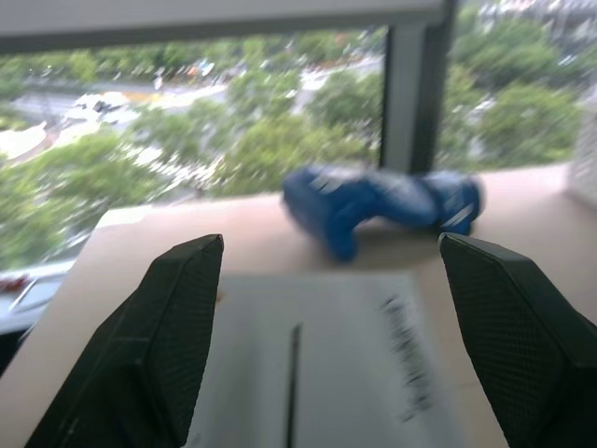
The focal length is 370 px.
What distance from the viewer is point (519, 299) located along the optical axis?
67 millimetres

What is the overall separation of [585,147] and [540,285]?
0.504 meters

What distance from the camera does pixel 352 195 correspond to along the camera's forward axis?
34.5 centimetres

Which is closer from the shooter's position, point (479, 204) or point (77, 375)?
point (77, 375)

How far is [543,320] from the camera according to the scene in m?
0.062

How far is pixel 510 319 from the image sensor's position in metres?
0.069

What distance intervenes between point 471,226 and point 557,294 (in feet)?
1.231

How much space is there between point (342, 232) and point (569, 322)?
29.5cm

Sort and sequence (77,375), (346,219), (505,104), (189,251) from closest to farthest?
(77,375) → (189,251) → (346,219) → (505,104)

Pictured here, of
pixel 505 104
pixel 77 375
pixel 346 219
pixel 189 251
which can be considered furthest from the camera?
pixel 505 104

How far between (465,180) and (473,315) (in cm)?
35.8

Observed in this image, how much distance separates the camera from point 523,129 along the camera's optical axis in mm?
875

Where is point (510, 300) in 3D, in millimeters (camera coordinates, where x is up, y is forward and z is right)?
(-14, 69, 41)

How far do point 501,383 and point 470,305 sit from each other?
0.018 meters

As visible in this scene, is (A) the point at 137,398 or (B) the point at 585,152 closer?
(A) the point at 137,398

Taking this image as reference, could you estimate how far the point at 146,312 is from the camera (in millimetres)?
63

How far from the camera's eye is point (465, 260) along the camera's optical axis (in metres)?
0.088

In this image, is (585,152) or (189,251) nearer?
(189,251)

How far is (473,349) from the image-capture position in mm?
83

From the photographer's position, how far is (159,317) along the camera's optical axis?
0.062m

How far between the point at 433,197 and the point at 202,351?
0.346 m

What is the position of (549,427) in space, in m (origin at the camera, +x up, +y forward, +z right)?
(-0.034, 0.061, 0.042)

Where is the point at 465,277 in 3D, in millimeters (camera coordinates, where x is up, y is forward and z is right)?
(-13, 88, 40)
